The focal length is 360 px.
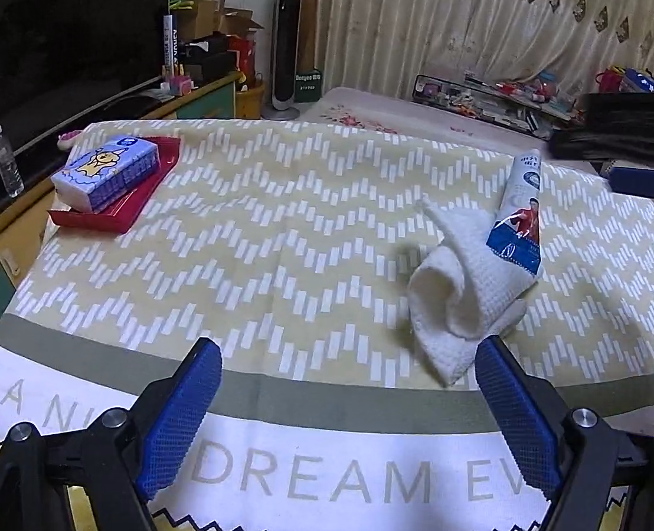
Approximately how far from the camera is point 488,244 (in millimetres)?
197

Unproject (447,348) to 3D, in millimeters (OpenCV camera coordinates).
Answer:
(60, 42, 172)

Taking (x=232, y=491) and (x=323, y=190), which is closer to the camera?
(x=232, y=491)

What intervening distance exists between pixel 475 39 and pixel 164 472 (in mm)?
2909

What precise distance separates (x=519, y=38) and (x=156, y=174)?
2.777 meters

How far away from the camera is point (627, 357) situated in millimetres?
169

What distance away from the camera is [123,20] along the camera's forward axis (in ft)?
3.769

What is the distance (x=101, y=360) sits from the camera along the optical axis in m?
0.150

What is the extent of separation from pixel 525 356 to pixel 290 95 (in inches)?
91.64

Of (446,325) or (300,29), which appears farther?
(300,29)

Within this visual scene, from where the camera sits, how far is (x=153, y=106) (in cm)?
129.7

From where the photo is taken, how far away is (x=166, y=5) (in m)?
1.312

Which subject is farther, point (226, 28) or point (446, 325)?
point (226, 28)

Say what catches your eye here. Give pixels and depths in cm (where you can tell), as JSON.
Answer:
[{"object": "red tray", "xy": [111, 215], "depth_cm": 20.8}, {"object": "large TV", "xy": [5, 55]}, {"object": "blue tissue pack", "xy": [114, 167], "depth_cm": 22.2}, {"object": "zigzag-patterned table cover", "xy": [259, 238], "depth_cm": 22.4}, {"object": "crumpled white cloth", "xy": [457, 282], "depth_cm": 16.3}]

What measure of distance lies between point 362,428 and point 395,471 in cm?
2.4

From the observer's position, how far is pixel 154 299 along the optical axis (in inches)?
7.17

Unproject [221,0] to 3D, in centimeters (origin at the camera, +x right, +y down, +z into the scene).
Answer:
(-60.4, -144.4, 155.0)

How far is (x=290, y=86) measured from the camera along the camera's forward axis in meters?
2.124
